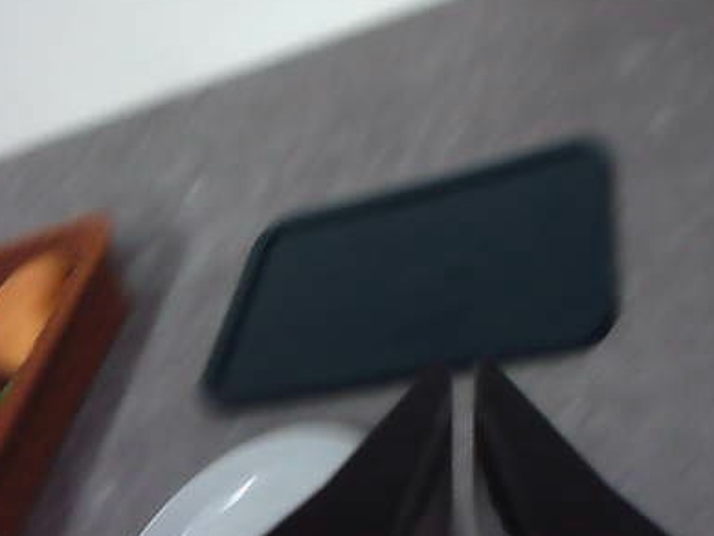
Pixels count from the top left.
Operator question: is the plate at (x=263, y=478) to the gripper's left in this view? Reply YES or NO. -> YES.
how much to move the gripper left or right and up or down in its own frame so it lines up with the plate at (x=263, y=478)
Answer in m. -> The gripper should go 0.104 m left and 0.229 m down.
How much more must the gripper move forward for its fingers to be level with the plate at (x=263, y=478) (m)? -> 0.250 m along the approach axis.
